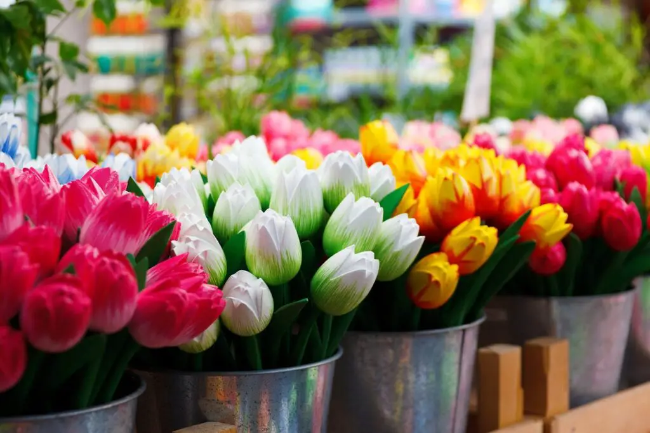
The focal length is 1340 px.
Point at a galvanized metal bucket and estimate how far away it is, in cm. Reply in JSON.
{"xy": [581, 333], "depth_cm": 161.9}
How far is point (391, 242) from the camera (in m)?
1.237
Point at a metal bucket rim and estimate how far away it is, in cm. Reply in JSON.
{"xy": [245, 373], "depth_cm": 116.4}
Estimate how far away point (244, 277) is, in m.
1.150
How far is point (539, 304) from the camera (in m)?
1.605
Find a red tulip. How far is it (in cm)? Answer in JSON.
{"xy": [105, 286], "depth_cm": 97.1}
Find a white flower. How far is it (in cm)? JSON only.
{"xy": [273, 247], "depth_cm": 114.6}
